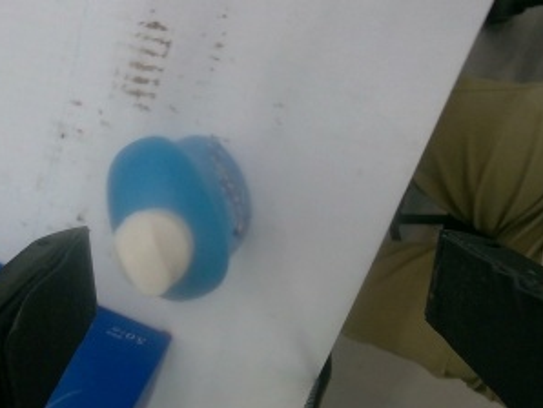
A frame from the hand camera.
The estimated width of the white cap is 3 cm.
